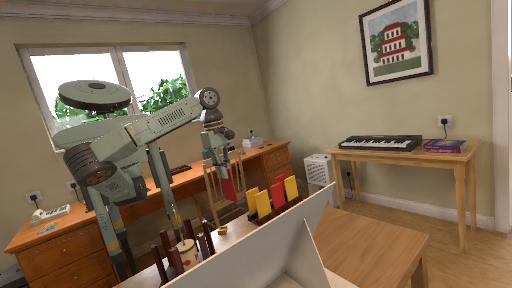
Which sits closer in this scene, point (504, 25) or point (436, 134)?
point (504, 25)

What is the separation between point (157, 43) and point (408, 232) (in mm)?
2674

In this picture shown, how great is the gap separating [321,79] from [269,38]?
948 millimetres

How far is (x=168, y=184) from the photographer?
1093 millimetres

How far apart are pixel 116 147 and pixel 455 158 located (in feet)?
5.814

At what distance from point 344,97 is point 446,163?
3.584 ft

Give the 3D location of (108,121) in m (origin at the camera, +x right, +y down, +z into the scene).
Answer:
(-0.580, -0.088, 0.882)

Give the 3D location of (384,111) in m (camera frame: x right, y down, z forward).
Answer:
(1.167, -0.295, 2.038)

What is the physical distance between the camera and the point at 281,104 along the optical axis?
303.7cm

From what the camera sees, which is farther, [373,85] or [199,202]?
[199,202]

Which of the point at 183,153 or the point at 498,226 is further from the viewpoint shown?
the point at 183,153

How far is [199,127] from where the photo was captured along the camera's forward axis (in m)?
2.668

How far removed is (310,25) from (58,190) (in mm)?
2845

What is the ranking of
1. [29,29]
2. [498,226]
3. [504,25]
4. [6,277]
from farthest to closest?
[29,29], [498,226], [6,277], [504,25]

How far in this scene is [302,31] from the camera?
247.7 centimetres

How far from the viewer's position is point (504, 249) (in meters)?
1.482

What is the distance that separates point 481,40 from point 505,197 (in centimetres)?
108.3

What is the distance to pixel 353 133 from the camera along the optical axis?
7.656ft

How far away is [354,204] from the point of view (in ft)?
7.911

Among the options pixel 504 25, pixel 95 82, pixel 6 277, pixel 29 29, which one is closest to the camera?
pixel 95 82

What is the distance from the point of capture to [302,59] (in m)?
2.577

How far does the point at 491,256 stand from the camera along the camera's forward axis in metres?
1.451

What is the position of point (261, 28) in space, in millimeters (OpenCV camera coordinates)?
(72, -1515, 2944)
